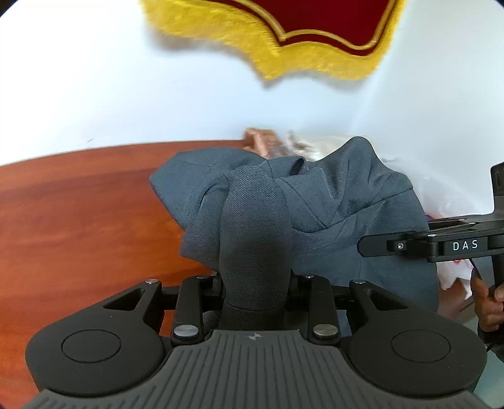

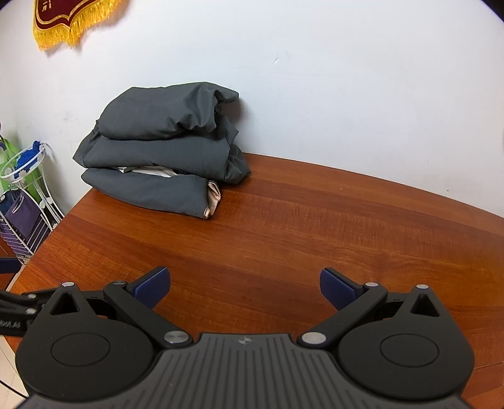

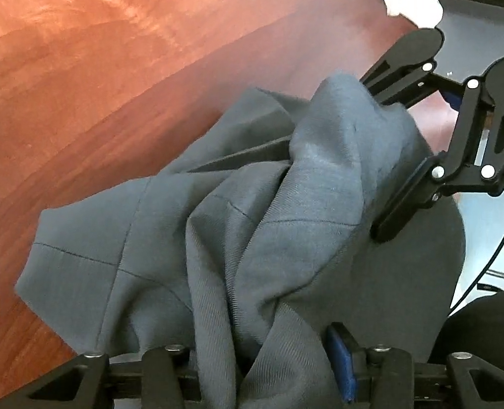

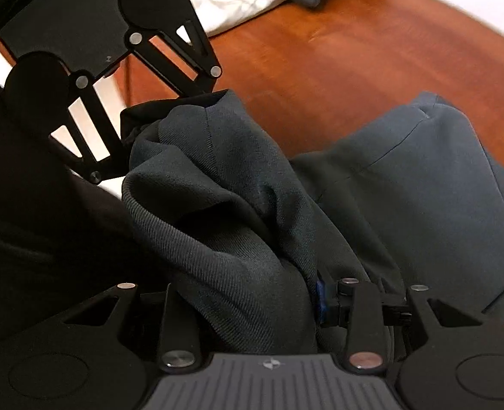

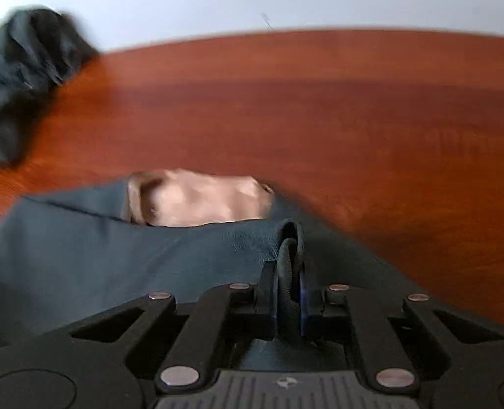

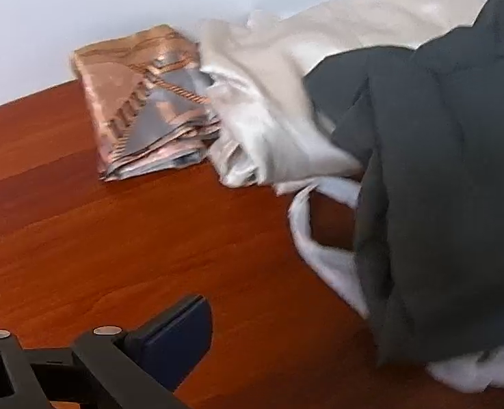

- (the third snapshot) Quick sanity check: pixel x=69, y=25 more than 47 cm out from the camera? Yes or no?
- No
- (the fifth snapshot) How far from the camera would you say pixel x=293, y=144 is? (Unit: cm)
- Around 33.6 cm
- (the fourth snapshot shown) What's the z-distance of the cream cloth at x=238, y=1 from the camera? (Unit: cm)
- Around 60.5 cm
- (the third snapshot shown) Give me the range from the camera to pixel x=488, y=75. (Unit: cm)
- Around 18.8 cm
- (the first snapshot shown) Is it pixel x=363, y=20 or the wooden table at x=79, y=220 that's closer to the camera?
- The wooden table at x=79, y=220
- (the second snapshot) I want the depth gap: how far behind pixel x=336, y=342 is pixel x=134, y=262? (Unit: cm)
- Around 33.1 cm
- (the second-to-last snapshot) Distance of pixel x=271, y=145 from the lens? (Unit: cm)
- Around 34.3 cm
